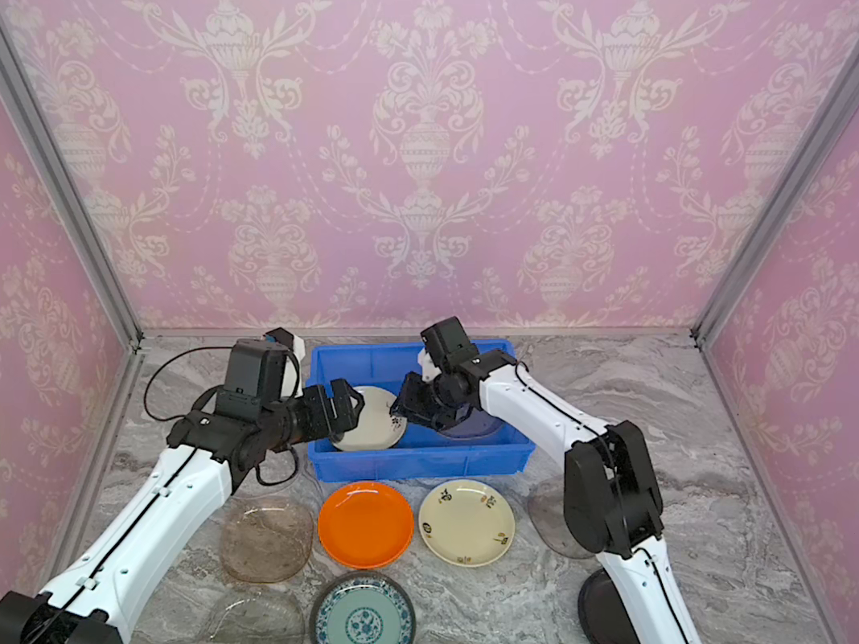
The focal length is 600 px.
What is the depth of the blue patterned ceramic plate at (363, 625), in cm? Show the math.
Actual size ≈ 15.2 cm
Edge pixels: (310, 625), (416, 625)
Apparent size = 416 - 310 = 106 px
Depth = focal length × actual size / apparent size = 600 × 15.2 / 106 = 86.0 cm
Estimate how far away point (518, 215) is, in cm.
105.9
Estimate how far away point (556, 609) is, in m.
0.875
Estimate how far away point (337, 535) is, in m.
0.935
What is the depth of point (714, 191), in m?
1.020
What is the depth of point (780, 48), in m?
0.840
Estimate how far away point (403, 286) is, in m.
1.181
